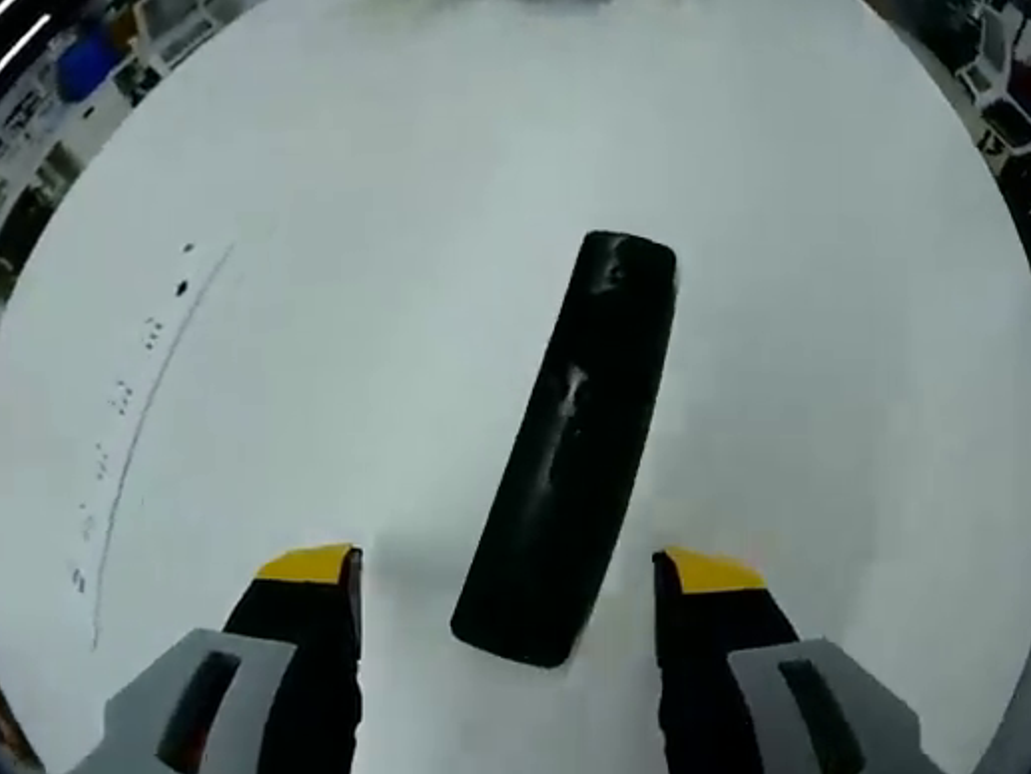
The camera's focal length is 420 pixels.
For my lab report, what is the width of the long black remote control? 42 millimeters
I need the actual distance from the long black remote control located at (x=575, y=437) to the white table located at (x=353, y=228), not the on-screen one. 147 millimeters
